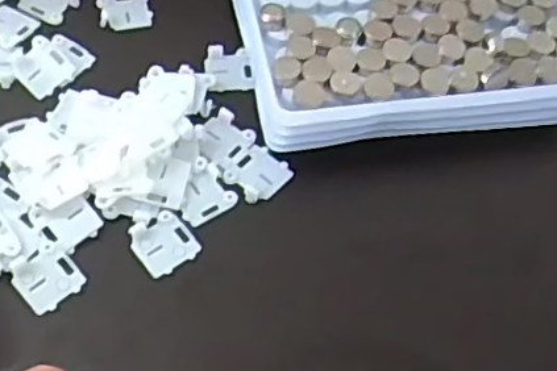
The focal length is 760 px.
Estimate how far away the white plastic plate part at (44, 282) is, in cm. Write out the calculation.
Edge pixels: (22, 298), (73, 260)
True size ≈ 2.2 cm
Apparent size = √((73 - 22)² + (298 - 260)²) = 64 px
Distance = focal length · true size / apparent size = 760 · 2.2 / 64 = 26.1 cm
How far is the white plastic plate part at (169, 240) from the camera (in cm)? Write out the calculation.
Edge pixels: (137, 221), (172, 273)
True size ≈ 2.2 cm
Apparent size = √((172 - 137)² + (273 - 221)²) = 63 px
Distance = focal length · true size / apparent size = 760 · 2.2 / 63 = 26.5 cm
